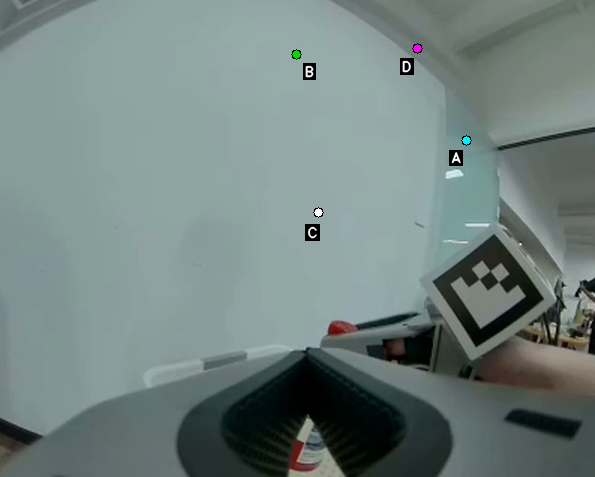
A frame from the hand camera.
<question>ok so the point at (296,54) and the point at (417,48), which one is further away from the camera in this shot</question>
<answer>the point at (417,48)</answer>
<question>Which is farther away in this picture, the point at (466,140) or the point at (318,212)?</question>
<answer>the point at (466,140)</answer>
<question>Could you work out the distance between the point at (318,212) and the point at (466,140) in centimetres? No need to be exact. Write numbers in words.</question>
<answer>one hundred twenty-nine centimetres</answer>
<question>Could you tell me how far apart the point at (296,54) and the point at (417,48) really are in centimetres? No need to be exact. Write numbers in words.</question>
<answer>one hundred forty-eight centimetres</answer>
